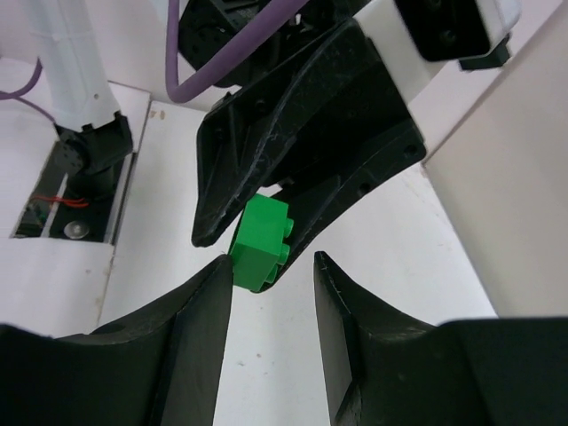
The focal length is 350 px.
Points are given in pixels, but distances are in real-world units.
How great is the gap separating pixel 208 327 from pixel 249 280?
6.2 cm

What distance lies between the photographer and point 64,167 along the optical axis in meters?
0.470

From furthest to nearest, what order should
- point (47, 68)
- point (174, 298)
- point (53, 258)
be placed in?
1. point (53, 258)
2. point (47, 68)
3. point (174, 298)

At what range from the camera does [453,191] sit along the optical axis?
0.868m

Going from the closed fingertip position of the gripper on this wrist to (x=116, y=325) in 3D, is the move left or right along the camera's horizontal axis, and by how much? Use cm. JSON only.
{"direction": "left", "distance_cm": 3.2}

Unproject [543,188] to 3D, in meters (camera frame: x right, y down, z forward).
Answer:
(0.491, -0.051, 0.661)

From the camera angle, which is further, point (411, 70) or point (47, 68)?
point (47, 68)

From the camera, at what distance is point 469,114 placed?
0.860 metres

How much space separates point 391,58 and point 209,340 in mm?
162

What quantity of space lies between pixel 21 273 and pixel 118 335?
48.4 centimetres

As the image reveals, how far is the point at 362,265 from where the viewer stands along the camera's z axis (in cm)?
64.3

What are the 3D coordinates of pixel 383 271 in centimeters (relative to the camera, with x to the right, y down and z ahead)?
(18.2, 10.3, 65.3)

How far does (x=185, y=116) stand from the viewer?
74.7 cm

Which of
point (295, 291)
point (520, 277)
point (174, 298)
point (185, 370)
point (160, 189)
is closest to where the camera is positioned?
point (185, 370)

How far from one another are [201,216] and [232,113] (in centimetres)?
6.2

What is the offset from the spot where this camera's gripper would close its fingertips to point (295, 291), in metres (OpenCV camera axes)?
(0.021, 0.102, 0.412)

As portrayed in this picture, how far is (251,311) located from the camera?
51.4 cm

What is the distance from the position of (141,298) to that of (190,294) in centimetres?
42.1

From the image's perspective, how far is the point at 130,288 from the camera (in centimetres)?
47.7

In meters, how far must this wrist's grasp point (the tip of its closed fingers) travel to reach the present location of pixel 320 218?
0.048

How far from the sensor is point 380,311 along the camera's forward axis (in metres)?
0.084

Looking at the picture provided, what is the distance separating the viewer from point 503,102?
0.776 m

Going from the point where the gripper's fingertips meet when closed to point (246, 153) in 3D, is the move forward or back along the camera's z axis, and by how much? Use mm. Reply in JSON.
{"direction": "forward", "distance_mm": 28}

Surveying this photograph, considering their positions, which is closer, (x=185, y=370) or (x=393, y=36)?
(x=185, y=370)

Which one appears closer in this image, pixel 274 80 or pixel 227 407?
pixel 274 80

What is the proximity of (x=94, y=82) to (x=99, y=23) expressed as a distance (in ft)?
1.034

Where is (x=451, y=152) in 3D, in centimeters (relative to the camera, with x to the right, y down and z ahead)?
(42.6, -16.3, 89.7)
